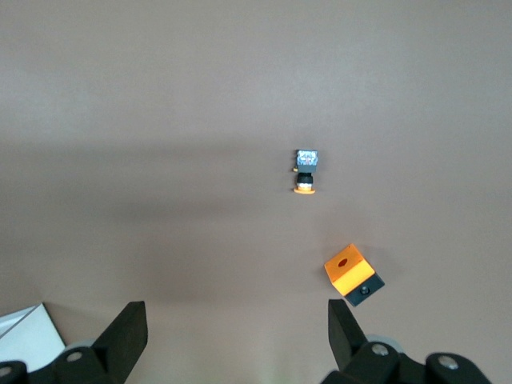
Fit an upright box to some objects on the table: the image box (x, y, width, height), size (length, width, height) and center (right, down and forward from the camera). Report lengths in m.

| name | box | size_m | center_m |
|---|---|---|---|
| small toy figure | [294, 150, 24, 44] | [0.075, 0.036, 0.029] | [0.088, -0.037, 0.557] |

